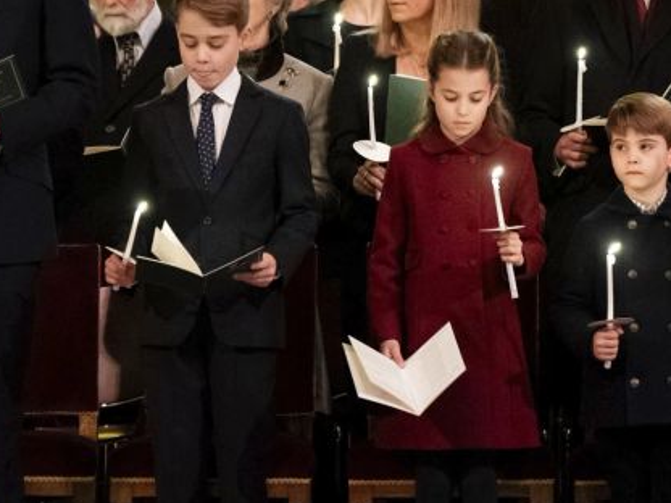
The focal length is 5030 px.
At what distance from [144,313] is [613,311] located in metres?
1.12

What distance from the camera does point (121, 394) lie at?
13.6m

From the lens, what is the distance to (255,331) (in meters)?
11.9

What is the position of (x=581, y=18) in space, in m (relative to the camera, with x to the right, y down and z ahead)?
(0.64, -0.61, 13.12)

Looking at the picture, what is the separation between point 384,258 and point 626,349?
688mm

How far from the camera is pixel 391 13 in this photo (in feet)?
43.8

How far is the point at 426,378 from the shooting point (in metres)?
11.9

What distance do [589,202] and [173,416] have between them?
1.52m

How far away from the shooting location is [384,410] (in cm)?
1221

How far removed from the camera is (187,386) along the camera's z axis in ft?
39.3

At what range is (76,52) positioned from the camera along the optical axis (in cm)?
1186

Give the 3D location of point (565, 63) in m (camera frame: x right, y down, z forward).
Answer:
(0.60, -0.49, 13.13)

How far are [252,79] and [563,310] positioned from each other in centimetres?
106

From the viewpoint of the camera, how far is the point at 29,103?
37.8 feet

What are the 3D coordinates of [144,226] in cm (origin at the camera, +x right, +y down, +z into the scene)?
(-47, -6, 1225)

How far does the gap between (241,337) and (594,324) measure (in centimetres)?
84

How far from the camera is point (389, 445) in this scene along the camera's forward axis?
12065 millimetres

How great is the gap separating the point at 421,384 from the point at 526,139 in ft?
4.47
